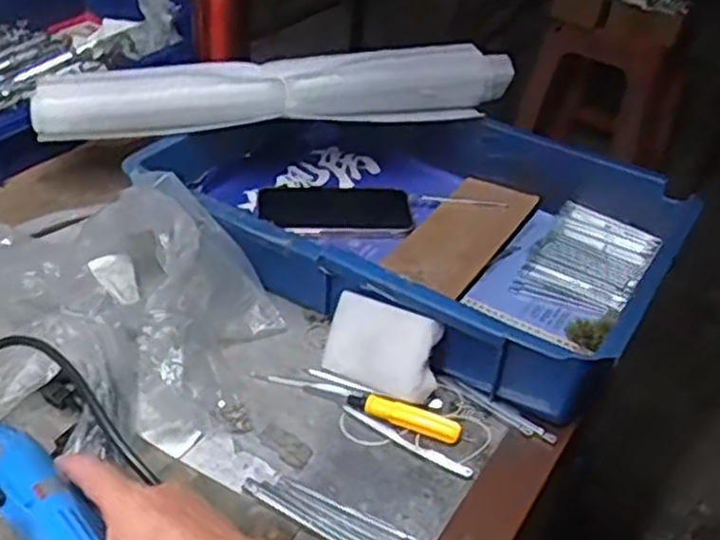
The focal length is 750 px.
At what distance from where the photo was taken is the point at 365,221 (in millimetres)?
710

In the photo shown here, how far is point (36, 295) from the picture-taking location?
54.2cm

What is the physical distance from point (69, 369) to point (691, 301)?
42.53 inches

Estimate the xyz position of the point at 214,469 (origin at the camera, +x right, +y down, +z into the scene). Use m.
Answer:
(-0.096, 0.132, 0.493)

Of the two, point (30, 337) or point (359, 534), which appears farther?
point (30, 337)

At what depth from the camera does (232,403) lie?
526 mm

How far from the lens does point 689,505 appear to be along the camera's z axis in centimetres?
117.2

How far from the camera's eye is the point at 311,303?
59.8cm

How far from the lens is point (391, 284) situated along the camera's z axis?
531mm

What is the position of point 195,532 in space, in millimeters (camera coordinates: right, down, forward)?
(-81, 130, 368)

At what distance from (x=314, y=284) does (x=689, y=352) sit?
966 millimetres

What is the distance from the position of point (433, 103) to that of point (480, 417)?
0.32 meters

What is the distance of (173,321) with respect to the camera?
20.21 inches

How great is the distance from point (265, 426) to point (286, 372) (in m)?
0.05

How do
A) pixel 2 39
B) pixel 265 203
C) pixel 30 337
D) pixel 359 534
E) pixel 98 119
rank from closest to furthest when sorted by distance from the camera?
pixel 359 534
pixel 30 337
pixel 98 119
pixel 265 203
pixel 2 39

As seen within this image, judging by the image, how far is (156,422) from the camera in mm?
509

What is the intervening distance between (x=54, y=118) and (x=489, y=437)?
1.423ft

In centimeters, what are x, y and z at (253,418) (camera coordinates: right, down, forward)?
(-7.4, 10.4, 52.4)

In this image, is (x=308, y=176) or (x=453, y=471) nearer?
(x=453, y=471)

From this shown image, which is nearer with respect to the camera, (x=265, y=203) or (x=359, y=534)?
(x=359, y=534)

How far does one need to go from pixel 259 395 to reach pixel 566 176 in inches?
13.80

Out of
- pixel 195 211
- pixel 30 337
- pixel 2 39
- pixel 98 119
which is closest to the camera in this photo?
pixel 30 337

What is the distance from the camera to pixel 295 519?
1.510 ft
